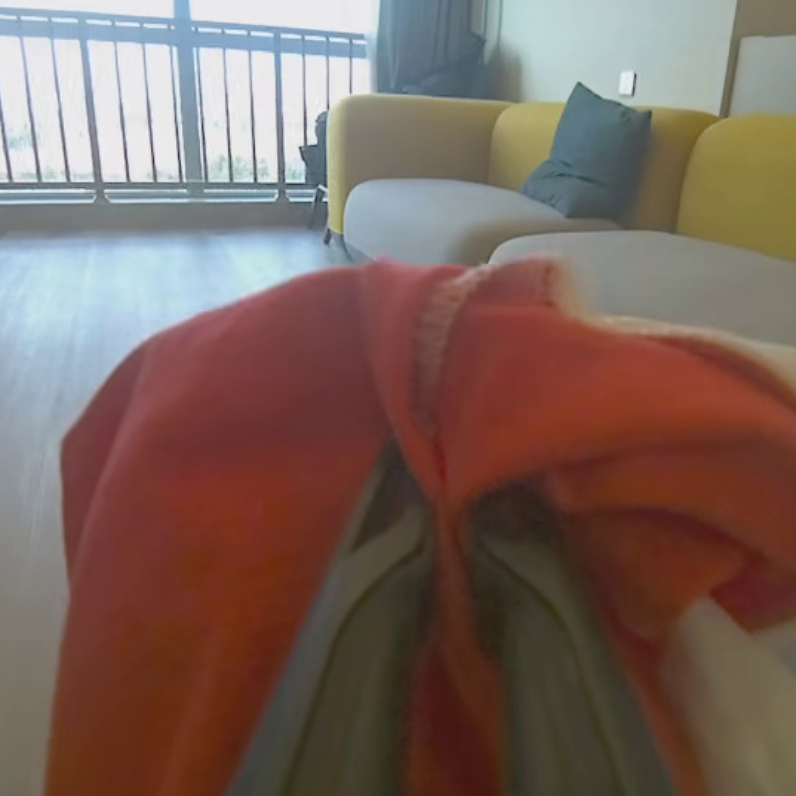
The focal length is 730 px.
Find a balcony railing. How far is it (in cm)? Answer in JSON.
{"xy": [113, 105], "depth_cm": 320.1}
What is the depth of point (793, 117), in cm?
169.9
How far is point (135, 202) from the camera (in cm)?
326.4
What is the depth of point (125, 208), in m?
3.248
